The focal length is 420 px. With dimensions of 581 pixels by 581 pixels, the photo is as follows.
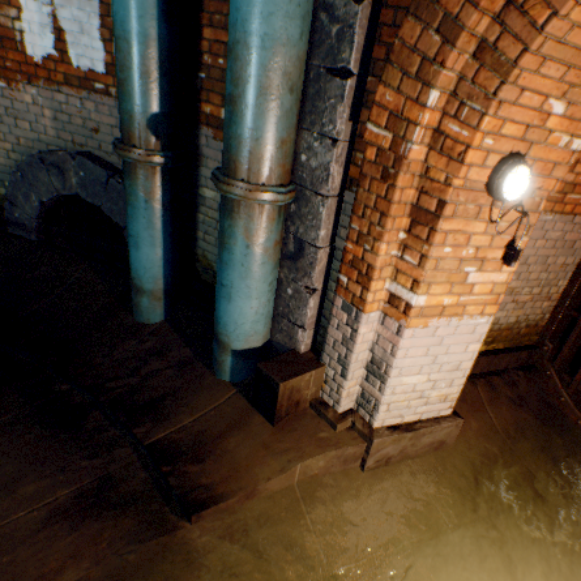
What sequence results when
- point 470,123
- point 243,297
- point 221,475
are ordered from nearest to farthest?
point 470,123
point 221,475
point 243,297

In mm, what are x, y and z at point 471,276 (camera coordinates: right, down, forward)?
(1335, -100, 2950)

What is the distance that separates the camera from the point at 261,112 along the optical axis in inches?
116

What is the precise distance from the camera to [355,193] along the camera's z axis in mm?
3000

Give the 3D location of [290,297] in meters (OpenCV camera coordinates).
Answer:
(0.02, 0.07, 3.64)

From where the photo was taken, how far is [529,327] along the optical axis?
4700 mm

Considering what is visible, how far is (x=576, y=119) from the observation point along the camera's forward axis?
2469 millimetres

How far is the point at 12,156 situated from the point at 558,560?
696 cm

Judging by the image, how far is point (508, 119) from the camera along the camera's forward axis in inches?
92.5

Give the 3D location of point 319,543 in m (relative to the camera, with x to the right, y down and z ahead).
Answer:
(0.21, 1.87, 2.89)

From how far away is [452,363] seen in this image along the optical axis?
3.36 m

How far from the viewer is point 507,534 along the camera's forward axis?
127 inches

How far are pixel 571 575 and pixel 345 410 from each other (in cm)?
229

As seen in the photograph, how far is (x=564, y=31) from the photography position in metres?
2.04

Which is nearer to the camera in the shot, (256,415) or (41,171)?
(256,415)

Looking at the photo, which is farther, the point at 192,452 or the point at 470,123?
the point at 192,452

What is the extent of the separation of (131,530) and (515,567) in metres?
2.95

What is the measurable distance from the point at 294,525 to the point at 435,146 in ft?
9.22

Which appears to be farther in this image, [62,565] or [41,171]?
[41,171]

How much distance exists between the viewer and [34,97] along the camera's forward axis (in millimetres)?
5024

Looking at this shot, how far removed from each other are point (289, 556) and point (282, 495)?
18.5 inches

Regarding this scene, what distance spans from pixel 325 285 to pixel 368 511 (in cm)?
189

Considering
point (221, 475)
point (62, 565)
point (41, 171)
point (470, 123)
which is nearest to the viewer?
point (470, 123)
